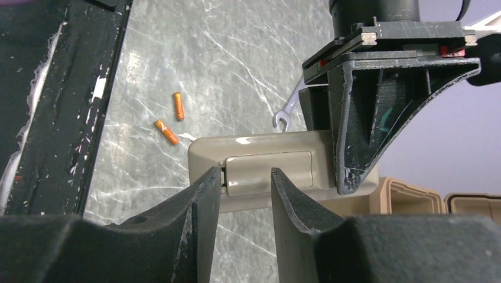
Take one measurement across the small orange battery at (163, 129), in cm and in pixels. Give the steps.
Actual size ≈ 4.3 cm
Endpoints: (156, 121), (177, 143)
Size in the image = sqrt((177 - 156)^2 + (143 - 121)^2) = 30 px
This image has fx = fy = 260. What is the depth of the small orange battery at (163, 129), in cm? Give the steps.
Depth = focal length * actual size / size in the image = 260 * 4.3 / 30 = 37.3 cm
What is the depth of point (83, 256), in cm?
3.6
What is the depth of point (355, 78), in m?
0.157
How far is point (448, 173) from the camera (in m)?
0.614
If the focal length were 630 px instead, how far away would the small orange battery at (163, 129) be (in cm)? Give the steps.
Depth = focal length * actual size / size in the image = 630 * 4.3 / 30 = 90.3 cm
